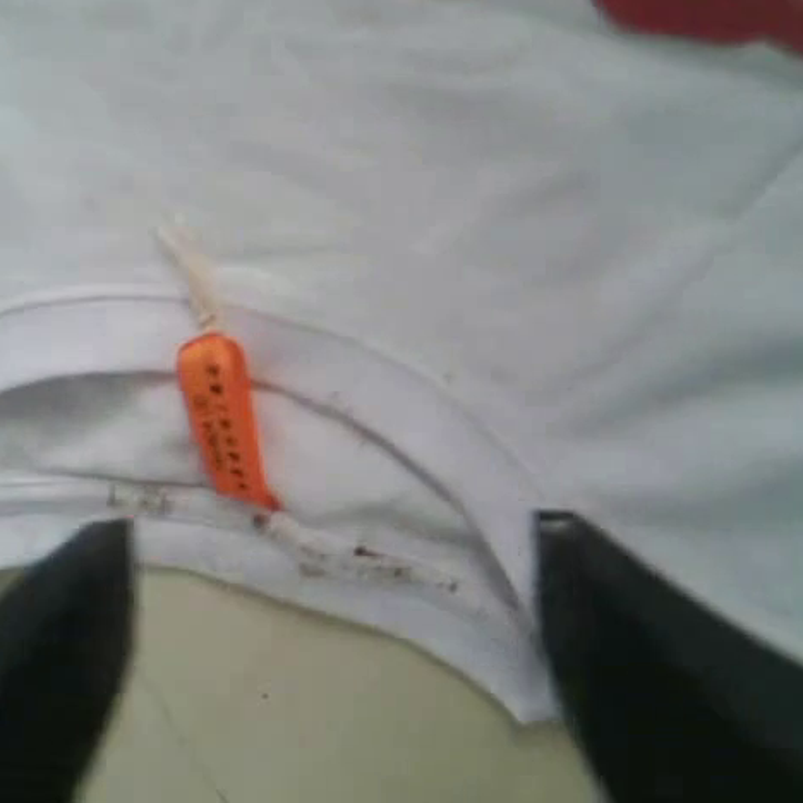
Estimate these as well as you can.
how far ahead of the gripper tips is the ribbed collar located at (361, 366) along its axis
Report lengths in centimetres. 8.9
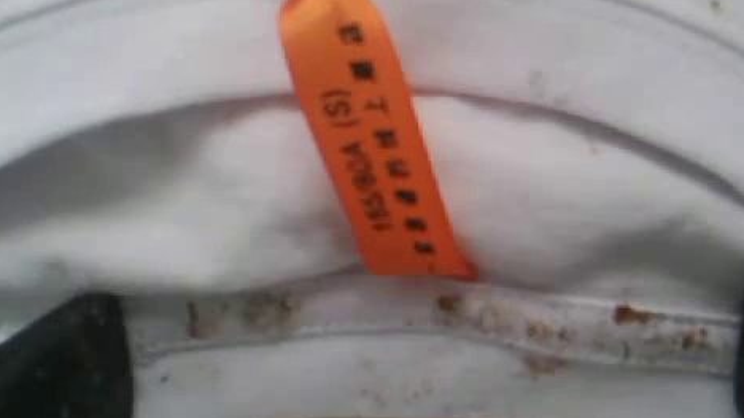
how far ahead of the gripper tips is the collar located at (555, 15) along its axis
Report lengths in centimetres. 1.3
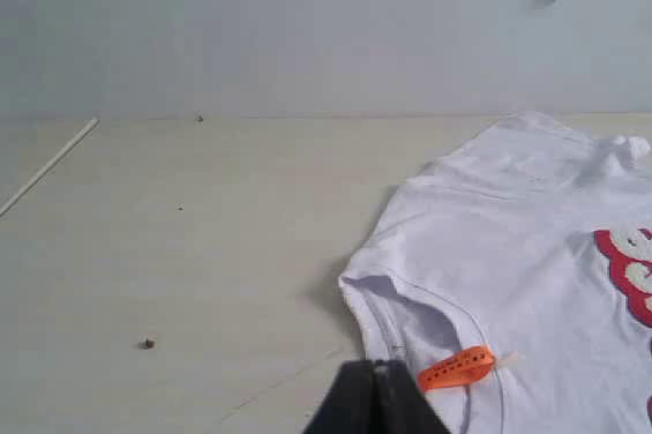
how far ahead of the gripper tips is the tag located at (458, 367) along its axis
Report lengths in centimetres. 18.2
